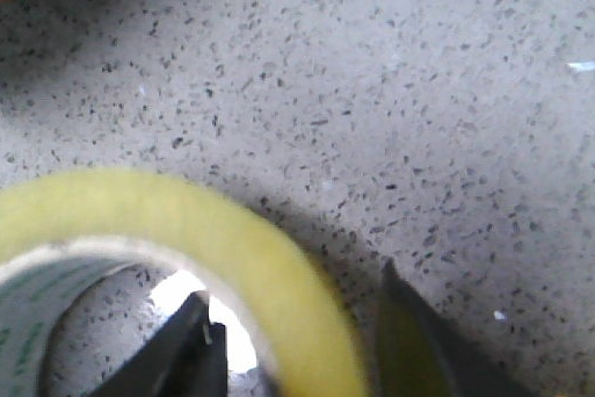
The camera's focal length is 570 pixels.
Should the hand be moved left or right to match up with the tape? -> Left.
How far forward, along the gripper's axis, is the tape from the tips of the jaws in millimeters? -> 5 mm.
